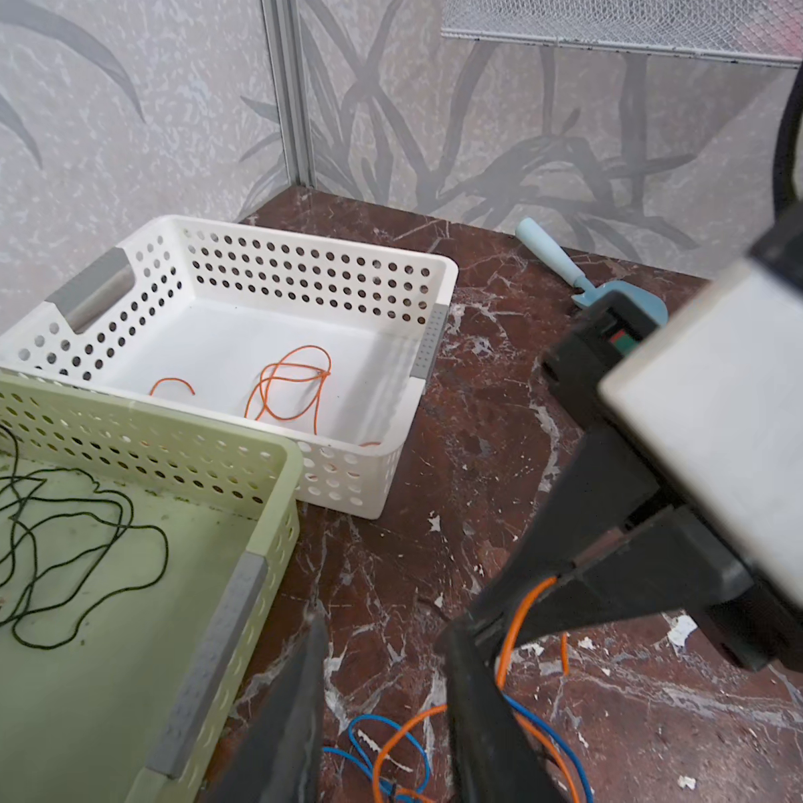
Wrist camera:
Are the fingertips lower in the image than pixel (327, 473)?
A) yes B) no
A) yes
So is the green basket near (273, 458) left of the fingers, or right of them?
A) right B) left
B) left
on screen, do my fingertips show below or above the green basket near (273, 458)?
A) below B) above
A) below
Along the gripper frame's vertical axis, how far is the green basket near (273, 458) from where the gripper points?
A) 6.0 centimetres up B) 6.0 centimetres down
B) 6.0 centimetres down
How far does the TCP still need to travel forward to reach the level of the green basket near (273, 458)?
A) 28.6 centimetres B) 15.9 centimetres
B) 15.9 centimetres
